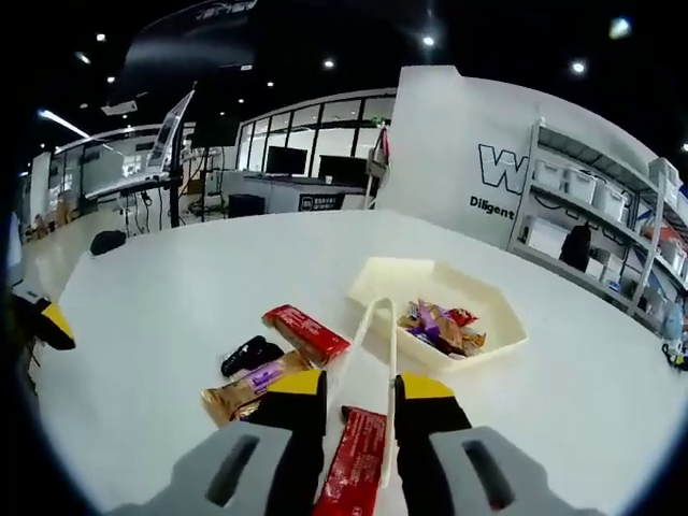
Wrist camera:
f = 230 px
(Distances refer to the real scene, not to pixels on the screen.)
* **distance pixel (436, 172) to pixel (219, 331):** 2.59 m
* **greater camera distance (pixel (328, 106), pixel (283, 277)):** pixel (328, 106)
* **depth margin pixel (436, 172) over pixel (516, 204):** 0.39 m
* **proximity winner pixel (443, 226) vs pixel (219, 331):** pixel (219, 331)
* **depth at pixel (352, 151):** 3.30 m
